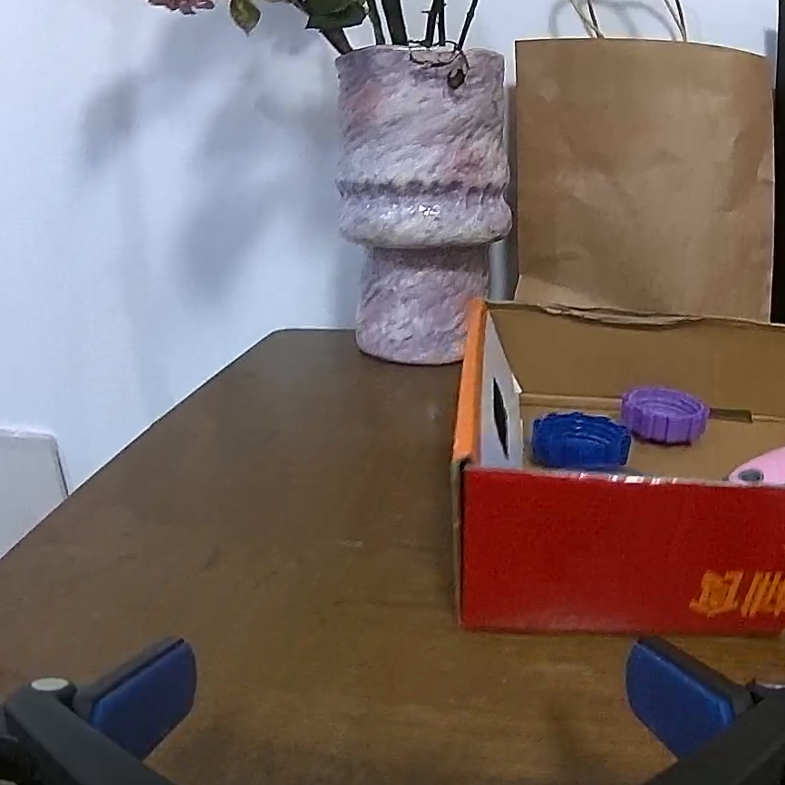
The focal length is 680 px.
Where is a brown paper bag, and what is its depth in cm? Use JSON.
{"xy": [644, 143], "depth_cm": 44.7}
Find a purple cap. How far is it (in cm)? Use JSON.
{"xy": [654, 413], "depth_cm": 37.9}
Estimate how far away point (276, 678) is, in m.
0.23
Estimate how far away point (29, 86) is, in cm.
57.4
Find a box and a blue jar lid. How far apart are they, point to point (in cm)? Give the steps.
Box: at (670, 548), depth ~ 22.2 cm
Blue jar lid: at (569, 438), depth ~ 35.2 cm
Offset across the image ~ 4.6 cm
Depth offset = 35.2 - 22.2 = 13.0 cm
Distance = sqrt(offset across the image**2 + depth offset**2) = sqrt(4.6**2 + 13.0**2) = 13.8 cm
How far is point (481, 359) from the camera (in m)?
0.32
